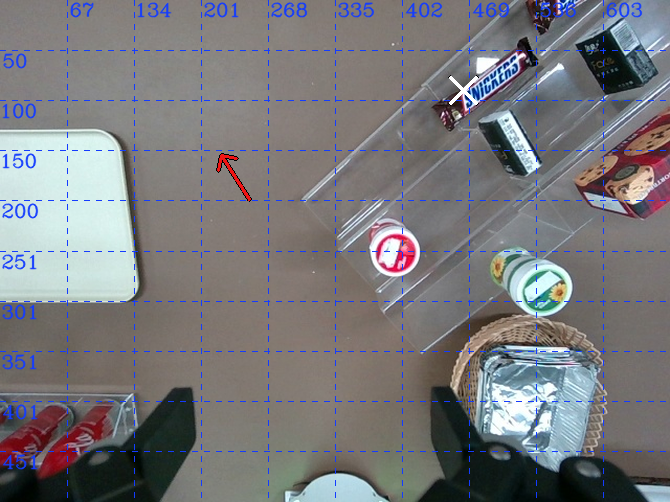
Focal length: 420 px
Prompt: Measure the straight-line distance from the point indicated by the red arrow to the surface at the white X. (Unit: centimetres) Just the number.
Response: 32.6

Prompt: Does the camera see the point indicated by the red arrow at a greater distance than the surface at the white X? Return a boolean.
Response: true

